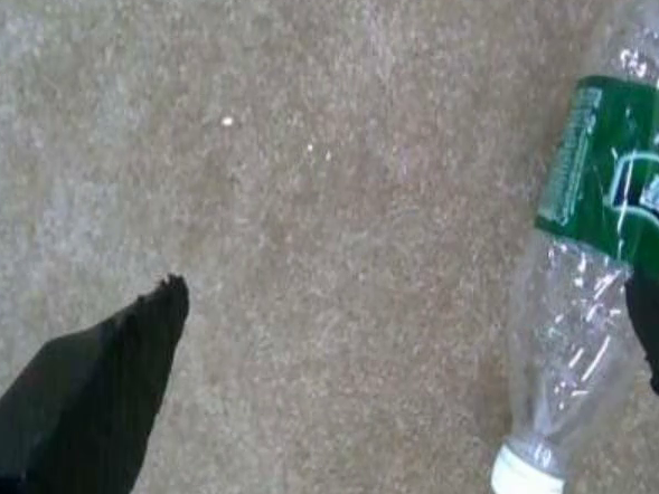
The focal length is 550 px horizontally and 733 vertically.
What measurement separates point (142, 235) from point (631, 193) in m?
0.24

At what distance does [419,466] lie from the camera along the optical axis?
0.29 m

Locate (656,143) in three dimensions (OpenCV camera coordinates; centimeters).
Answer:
(13.5, -3.2, 21.9)

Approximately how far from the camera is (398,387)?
0.958 feet

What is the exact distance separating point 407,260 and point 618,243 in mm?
105

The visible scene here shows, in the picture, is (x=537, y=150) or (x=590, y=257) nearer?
(x=590, y=257)

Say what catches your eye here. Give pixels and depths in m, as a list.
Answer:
- green-labelled bottle (612, 243): 0.226 m

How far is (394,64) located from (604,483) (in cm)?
20.3

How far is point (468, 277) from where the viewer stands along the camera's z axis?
0.29 metres

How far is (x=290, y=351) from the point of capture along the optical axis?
298 mm

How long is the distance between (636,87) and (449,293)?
114 mm

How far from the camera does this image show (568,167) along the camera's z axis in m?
0.24

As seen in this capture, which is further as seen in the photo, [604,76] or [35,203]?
[35,203]

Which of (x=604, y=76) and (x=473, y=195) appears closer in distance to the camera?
(x=604, y=76)

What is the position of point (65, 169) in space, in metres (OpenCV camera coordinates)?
(-0.143, -0.031, 0.311)

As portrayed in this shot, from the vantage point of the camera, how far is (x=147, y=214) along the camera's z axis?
0.31 m

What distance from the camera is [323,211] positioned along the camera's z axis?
0.30m

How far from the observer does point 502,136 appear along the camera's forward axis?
287mm
